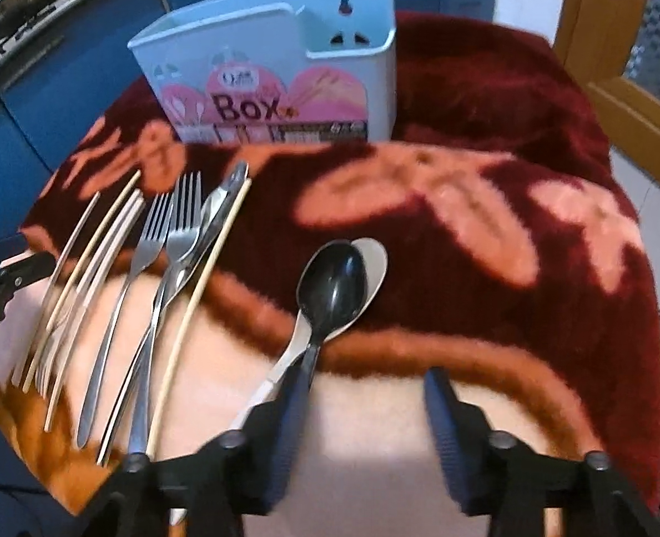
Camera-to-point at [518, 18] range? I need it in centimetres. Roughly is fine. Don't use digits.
ninety-six centimetres
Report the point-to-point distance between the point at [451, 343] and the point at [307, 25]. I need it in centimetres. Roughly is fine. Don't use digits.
twenty-four centimetres
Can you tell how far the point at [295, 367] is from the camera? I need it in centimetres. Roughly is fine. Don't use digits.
thirteen centimetres
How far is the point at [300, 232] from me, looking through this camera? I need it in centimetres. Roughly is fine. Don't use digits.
nineteen centimetres
